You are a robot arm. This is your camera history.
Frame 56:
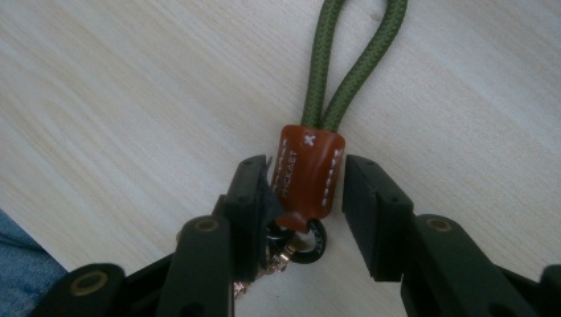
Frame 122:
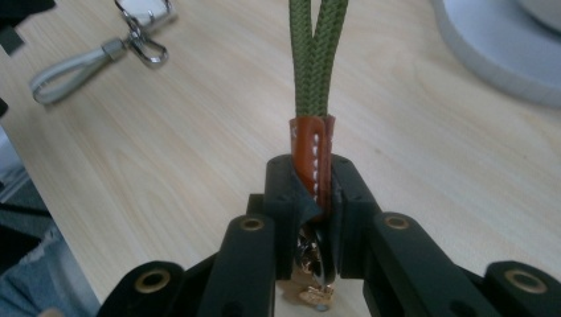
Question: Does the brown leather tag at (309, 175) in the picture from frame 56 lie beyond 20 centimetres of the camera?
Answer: no

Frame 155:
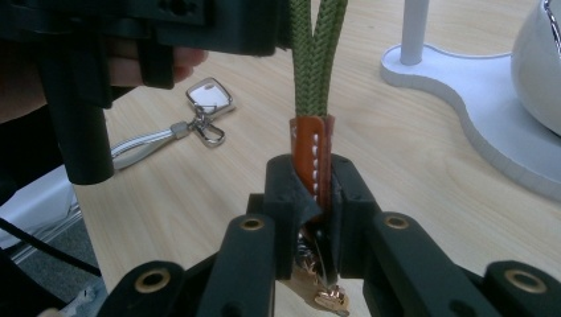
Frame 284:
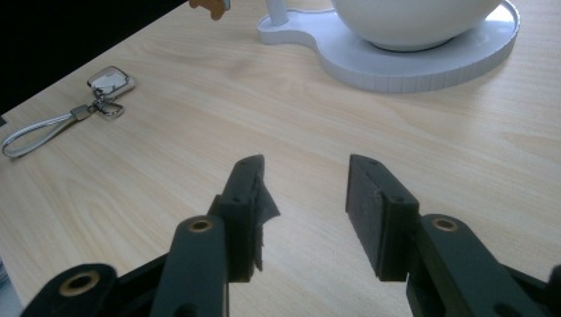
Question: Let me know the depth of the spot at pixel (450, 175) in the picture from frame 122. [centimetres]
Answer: 16.7 centimetres

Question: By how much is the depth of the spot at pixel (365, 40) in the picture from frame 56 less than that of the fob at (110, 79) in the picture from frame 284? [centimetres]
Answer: 23.1 centimetres

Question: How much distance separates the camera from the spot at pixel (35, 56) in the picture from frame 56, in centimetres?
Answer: 14.1 centimetres

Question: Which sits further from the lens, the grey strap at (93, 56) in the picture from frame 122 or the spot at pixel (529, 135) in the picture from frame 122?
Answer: the grey strap at (93, 56) in the picture from frame 122

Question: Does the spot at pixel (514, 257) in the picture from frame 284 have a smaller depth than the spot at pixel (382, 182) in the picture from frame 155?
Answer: yes

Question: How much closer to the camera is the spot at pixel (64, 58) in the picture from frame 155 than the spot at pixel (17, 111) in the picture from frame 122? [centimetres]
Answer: 11.6 centimetres

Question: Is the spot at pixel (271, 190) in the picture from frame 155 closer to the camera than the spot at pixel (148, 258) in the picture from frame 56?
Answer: yes

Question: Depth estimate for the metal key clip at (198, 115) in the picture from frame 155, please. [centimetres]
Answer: 31.6 centimetres

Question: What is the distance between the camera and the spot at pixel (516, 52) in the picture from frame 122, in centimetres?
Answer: 17.0 centimetres

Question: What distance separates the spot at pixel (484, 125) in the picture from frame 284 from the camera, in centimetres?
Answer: 18.9 centimetres

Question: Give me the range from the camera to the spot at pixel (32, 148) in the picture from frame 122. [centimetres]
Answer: 24.7 centimetres

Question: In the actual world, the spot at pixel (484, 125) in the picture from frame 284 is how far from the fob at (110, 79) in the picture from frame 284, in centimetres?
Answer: 38.3 centimetres

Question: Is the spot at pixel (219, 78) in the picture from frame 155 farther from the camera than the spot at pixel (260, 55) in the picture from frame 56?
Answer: yes

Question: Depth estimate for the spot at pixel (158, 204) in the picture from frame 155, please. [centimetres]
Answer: 26.2 centimetres

